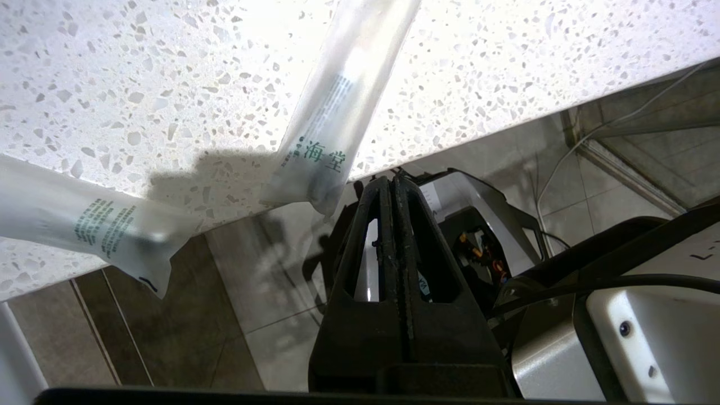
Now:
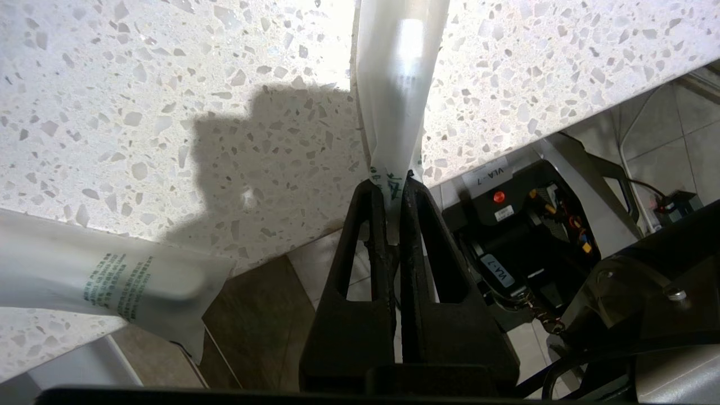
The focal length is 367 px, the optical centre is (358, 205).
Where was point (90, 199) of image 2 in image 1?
[86, 156]
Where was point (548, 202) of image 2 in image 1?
[475, 247]
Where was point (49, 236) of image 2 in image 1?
[48, 180]
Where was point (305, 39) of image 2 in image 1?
[278, 58]
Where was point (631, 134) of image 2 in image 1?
[546, 194]
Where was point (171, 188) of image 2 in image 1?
[158, 155]
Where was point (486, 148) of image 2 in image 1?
[403, 153]
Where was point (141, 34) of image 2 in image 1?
[154, 36]
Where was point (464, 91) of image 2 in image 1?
[389, 110]
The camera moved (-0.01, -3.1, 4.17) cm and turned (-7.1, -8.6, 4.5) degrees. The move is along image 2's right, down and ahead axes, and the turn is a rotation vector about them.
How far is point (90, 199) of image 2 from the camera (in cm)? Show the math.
In image 1: (86, 156)
Lens distortion: small
With the camera's turn undone = (86, 156) rotated by (7.1, 8.6, -4.5) degrees = (155, 134)
Shift in x = 155 − 90 = 65 px
Pixels from centre = 155 − 358 = -203 px
Depth = (focal length × move right − pixels from centre × move ahead) ÷ shift = (367 × (-0.01) − (-203) × 4.17) ÷ 65 = (-3.67 − (-846.51)) ÷ 65 = 842.84 ÷ 65 = 13.0 cm
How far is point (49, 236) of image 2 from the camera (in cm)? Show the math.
In image 1: (48, 180)
Lens distortion: small
With the camera's turn undone = (48, 180) rotated by (7.1, 8.6, -4.5) degrees = (127, 159)
Shift in x = 127 − 49 = 78 px
Pixels from centre = 127 − 358 = -231 px
Depth = (focal length × move right − pixels from centre × move ahead) ÷ shift = (367 × (-0.01) − (-231) × 4.17) ÷ 78 = (-3.67 − (-963.27)) ÷ 78 = 959.6 ÷ 78 = 12.3 cm
